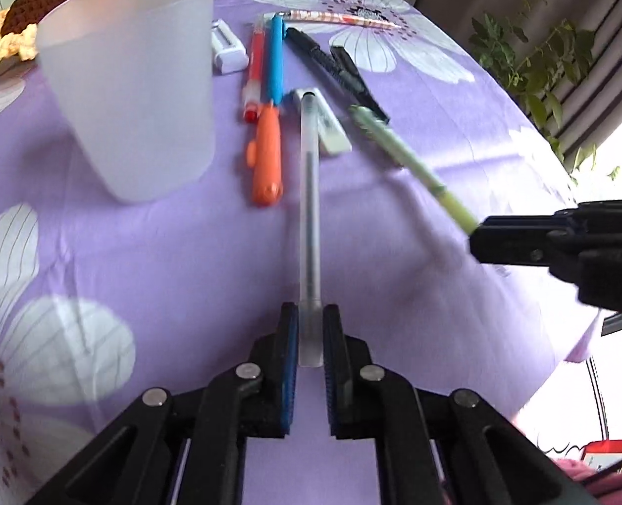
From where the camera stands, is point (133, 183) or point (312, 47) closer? Point (133, 183).
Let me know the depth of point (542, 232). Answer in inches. 4.0 inches.
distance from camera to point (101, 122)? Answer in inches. 3.3 inches.
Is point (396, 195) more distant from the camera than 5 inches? Yes.
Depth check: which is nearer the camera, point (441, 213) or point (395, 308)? Point (395, 308).
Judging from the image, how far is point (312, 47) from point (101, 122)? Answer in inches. 7.2 inches.
